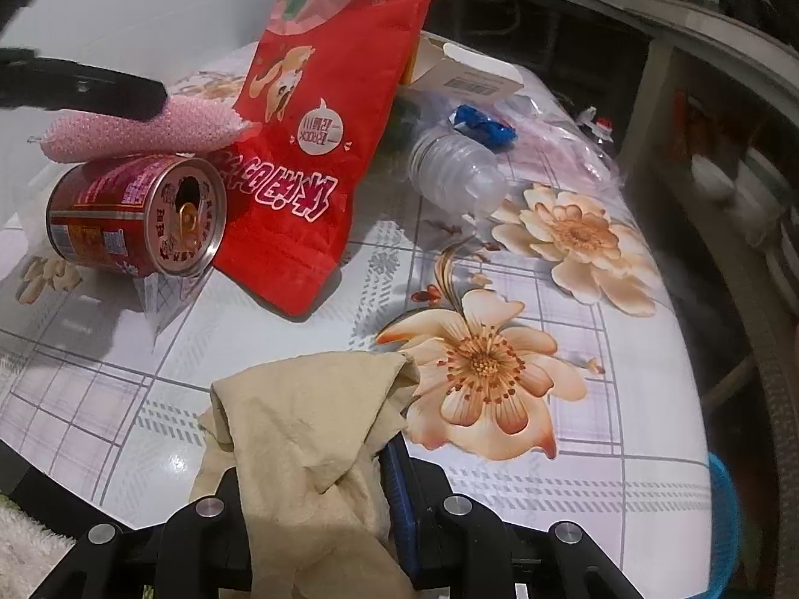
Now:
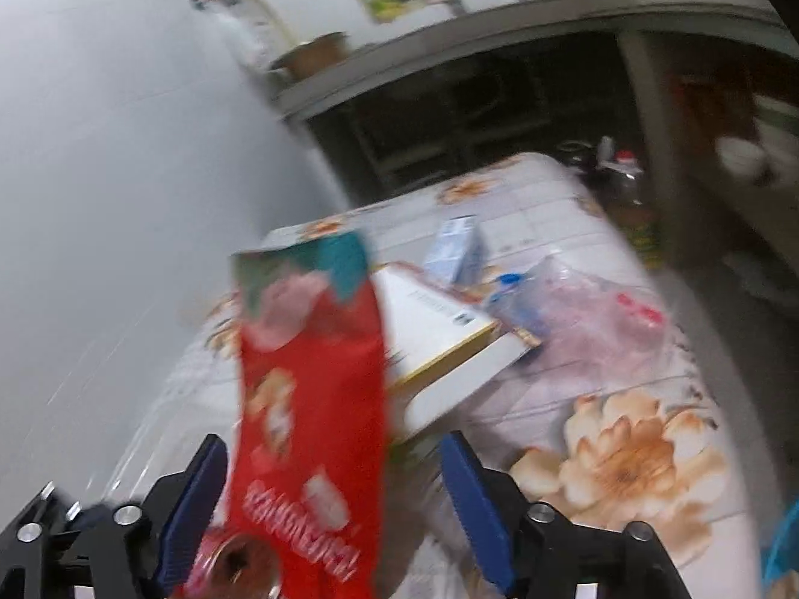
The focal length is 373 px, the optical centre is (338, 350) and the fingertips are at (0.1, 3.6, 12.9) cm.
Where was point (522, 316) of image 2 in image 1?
[501, 115]
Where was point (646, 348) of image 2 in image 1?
[596, 179]
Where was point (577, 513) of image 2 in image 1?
[536, 242]
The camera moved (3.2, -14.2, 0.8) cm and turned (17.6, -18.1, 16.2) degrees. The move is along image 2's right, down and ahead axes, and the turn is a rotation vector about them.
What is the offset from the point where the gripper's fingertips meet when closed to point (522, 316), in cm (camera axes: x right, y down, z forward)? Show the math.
Match in image 1: (501, 115)
Lens distortion: too large to triangulate
Estimated depth ≈ 27.2 cm
Right of the camera ≈ 14.7 cm
Down from the camera ≈ -2.8 cm
Offset = (right, down, depth) - fingertips = (14.7, -2.8, 27.2) - (0.1, 3.6, 12.9) = (14.6, -6.4, 14.3) cm
Between the fingers? no
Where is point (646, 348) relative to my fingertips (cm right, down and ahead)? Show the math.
Match in image 1: (596, 179)
Lens distortion: too large to triangulate
Estimated depth ≈ 20.4 cm
Right of the camera ≈ 22.6 cm
Down from the camera ≈ -0.2 cm
Offset = (right, down, depth) - fingertips = (22.6, -0.2, 20.4) - (0.1, 3.6, 12.9) = (22.5, -3.8, 7.5) cm
Between the fingers? no
